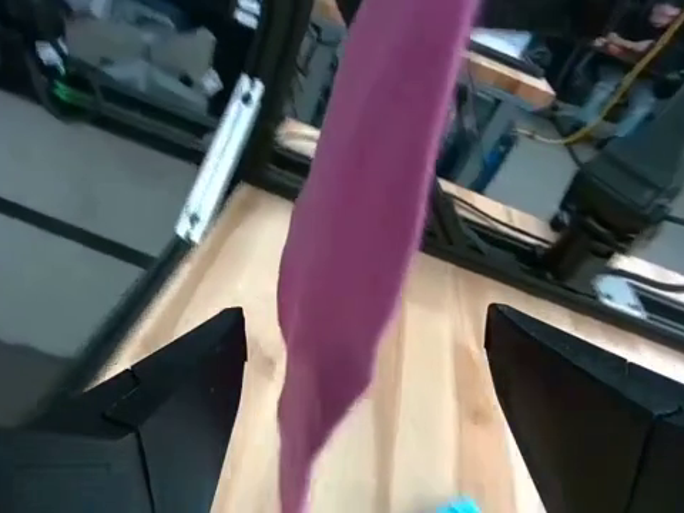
The distance from the camera to point (227, 391) is 3.5 in.
The camera sees point (463, 322) at a depth of 16.7 in.
In camera coordinates, point (637, 131) has a depth of 16.5 in.
The camera sees point (469, 480) at a depth of 12.0 in.
For point (480, 291) versus point (482, 408), the deeper object is point (480, 291).
Point (513, 154) sits 135.2 in from the camera.
